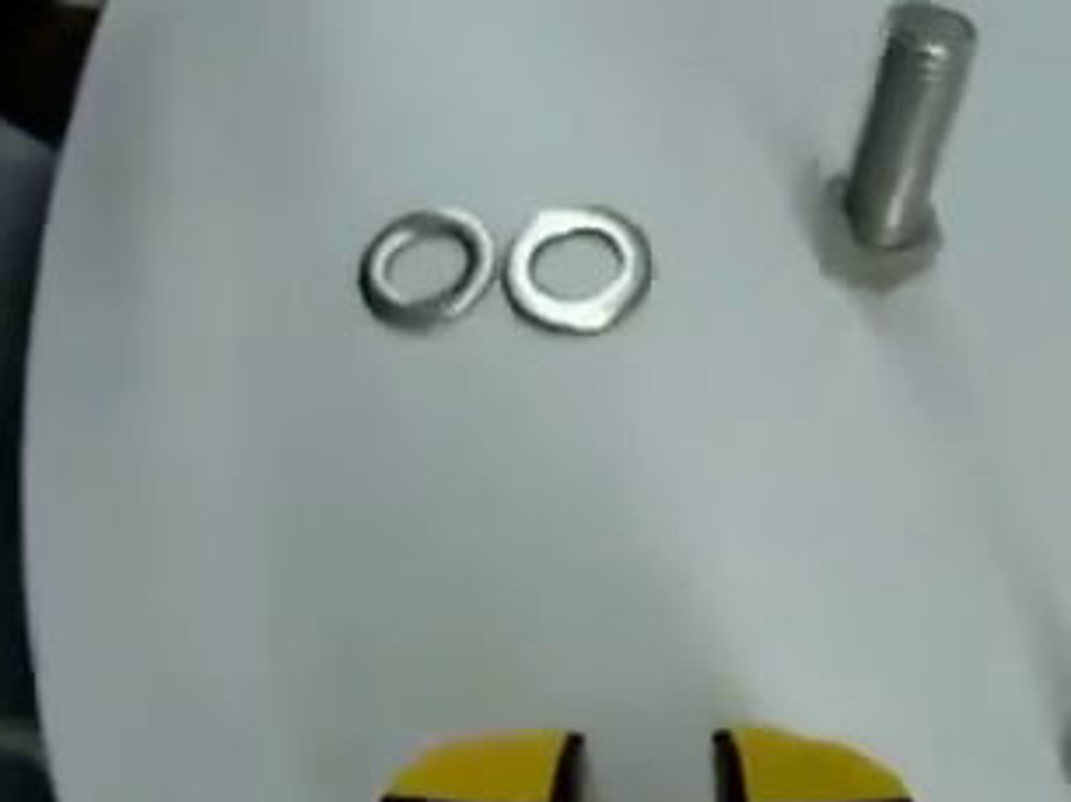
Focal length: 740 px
The small silver washer near column 607, row 306 — how wide is it in reality?
[A] 3.6 centimeters
[B] 1.9 centimeters
[C] 1.0 centimeters
-> A
Please report the distance between the lens and the small silver washer near column 607, row 306.
[A] 24.2 centimeters
[B] 17.1 centimeters
[C] 12.1 centimeters
[D] 8.6 centimeters
-> B
